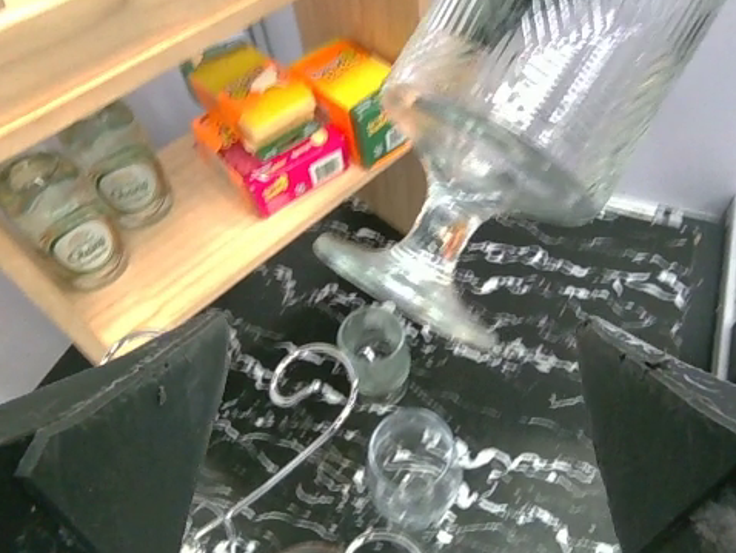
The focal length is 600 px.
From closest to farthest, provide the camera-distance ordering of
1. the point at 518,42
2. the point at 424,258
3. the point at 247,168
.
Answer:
the point at 518,42
the point at 424,258
the point at 247,168

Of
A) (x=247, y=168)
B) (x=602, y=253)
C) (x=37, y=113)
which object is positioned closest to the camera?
(x=37, y=113)

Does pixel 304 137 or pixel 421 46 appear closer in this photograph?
pixel 421 46

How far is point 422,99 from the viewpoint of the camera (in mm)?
140

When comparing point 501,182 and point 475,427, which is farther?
point 475,427

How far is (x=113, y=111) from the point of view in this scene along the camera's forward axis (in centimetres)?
51.0

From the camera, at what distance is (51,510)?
0.08 meters

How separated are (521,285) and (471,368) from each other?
5.31 inches

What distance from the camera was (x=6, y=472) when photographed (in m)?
0.07

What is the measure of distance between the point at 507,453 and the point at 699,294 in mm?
324

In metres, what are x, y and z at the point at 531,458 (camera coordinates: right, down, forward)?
(0.173, 0.191, 0.629)

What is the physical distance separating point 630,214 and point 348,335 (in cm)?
44.4

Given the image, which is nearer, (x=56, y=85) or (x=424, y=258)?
(x=424, y=258)

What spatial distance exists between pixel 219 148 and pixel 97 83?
219 millimetres

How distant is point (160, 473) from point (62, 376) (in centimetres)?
73.4

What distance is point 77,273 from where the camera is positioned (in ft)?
1.72

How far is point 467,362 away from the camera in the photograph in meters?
0.70

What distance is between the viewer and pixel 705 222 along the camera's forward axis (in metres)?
0.79

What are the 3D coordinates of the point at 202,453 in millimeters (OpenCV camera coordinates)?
(-36, 39, 137)

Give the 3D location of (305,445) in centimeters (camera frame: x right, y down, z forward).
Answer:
(-6.7, 18.5, 67.0)

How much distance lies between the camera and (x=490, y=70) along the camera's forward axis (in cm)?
13.3

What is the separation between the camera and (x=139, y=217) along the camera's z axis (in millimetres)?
577

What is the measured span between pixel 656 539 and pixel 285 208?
51.1cm
